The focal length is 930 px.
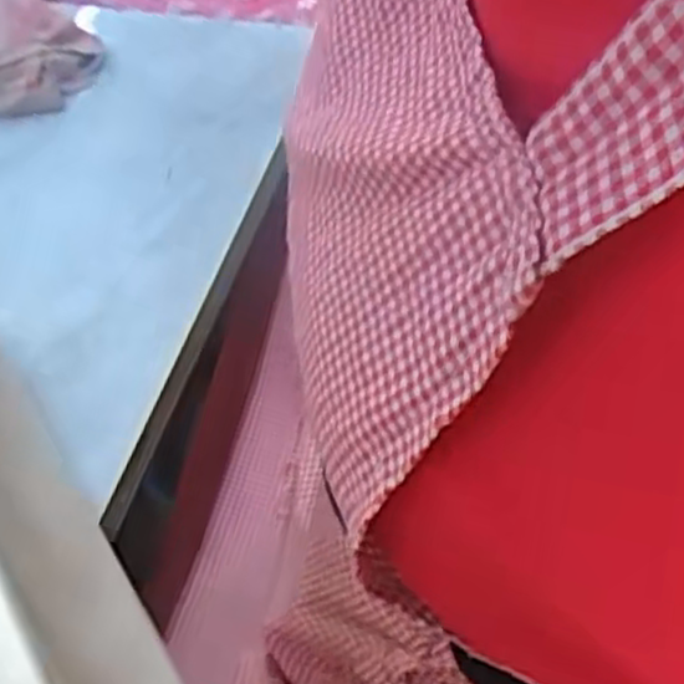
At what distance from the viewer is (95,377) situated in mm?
492

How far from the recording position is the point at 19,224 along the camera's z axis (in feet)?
1.887

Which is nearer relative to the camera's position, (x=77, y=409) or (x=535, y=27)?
(x=535, y=27)

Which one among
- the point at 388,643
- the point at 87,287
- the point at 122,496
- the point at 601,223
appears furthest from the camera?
the point at 87,287

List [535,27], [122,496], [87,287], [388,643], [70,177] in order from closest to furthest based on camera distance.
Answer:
1. [535,27]
2. [388,643]
3. [122,496]
4. [87,287]
5. [70,177]

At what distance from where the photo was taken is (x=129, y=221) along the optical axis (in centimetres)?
57.5

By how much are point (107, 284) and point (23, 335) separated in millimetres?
58

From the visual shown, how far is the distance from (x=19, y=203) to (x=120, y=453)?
0.210 metres

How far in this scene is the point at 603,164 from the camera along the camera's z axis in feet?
0.530

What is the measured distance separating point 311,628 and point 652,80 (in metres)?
0.332

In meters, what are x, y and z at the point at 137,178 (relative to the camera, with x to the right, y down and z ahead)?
(-0.130, -0.104, 0.600)

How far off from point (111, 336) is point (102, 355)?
0.60 inches

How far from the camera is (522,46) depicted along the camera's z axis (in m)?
0.208

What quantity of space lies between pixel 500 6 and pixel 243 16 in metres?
0.562

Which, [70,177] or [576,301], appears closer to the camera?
[576,301]

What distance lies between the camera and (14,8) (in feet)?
2.280

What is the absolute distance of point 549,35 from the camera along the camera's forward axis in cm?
20.5

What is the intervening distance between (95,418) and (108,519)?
5.3 cm

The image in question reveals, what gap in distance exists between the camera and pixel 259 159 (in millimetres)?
601

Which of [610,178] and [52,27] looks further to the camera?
[52,27]

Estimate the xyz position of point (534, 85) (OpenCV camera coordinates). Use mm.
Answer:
(43, -58, 208)

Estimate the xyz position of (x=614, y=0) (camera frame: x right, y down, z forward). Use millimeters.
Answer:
(58, -73, 196)

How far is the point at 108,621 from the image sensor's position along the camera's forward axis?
389 mm
